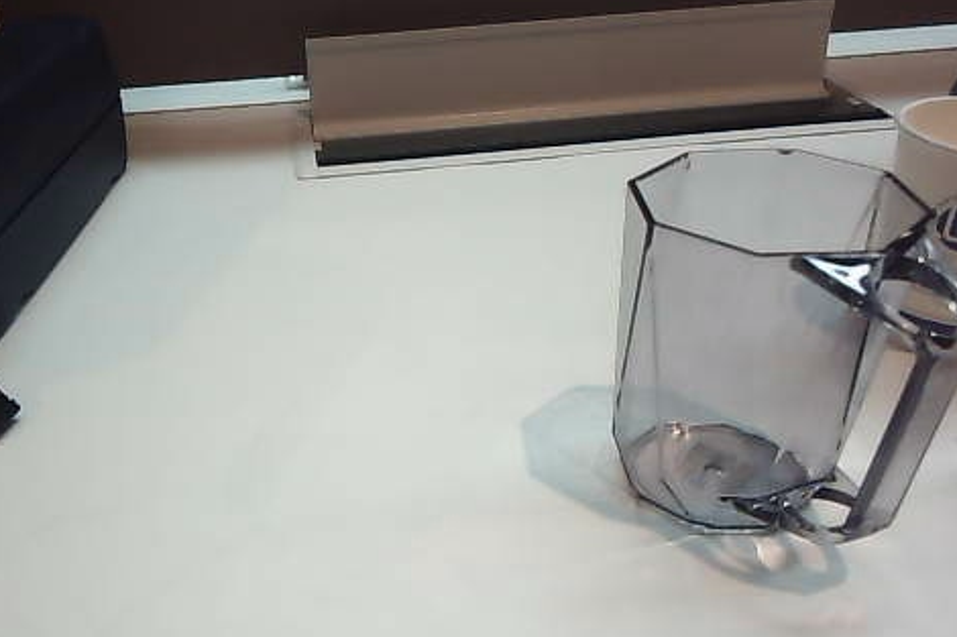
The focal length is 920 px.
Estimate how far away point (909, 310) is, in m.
0.23
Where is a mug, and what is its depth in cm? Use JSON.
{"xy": [768, 259], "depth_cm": 23.5}
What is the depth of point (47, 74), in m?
0.47
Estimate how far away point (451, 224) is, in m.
0.51
